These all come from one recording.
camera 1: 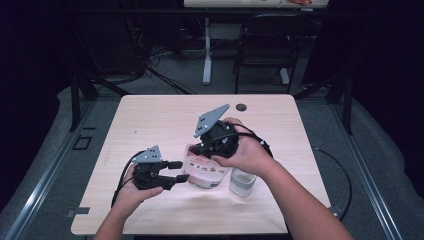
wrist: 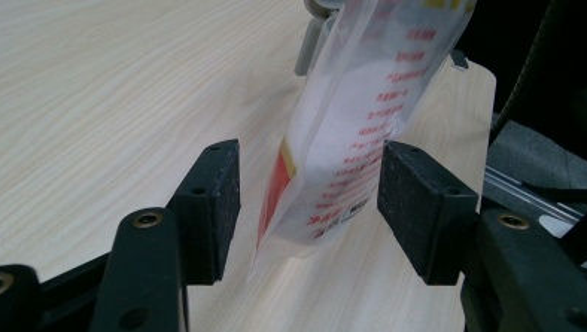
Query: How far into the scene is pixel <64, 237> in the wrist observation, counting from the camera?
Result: ~205 mm.
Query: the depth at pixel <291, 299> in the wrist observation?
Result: ~212 mm.
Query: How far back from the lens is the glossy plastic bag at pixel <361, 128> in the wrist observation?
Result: ~114 mm.
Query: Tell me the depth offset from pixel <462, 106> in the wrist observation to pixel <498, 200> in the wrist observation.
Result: ~758 mm.
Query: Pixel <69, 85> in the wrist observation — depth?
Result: ~288 mm.
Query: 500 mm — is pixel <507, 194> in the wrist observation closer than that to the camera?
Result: No.
